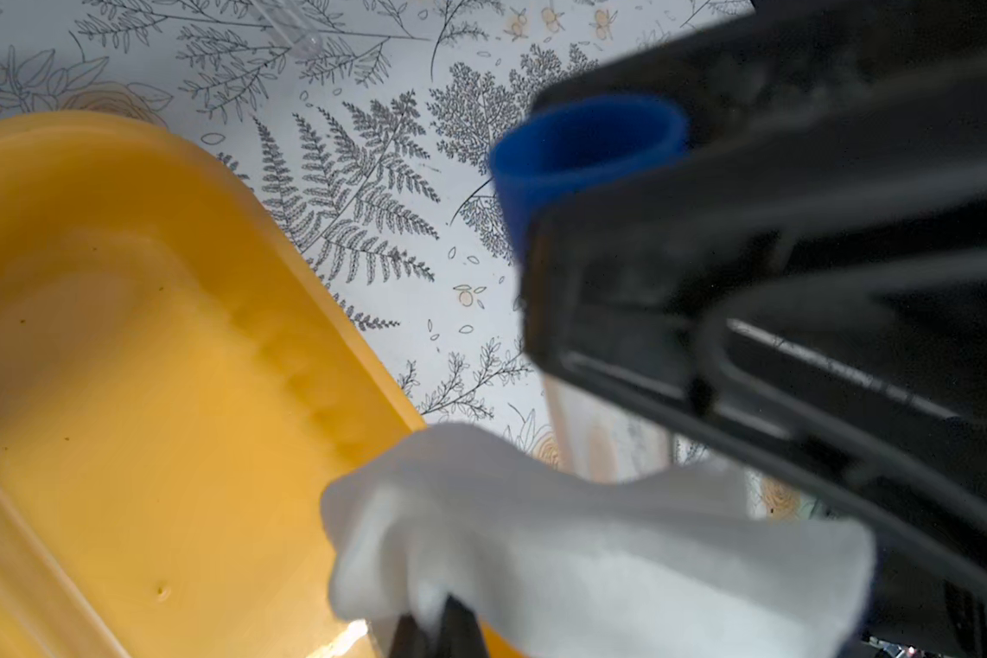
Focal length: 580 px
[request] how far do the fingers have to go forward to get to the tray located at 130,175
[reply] 105 mm
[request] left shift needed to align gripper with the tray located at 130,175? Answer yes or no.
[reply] Yes
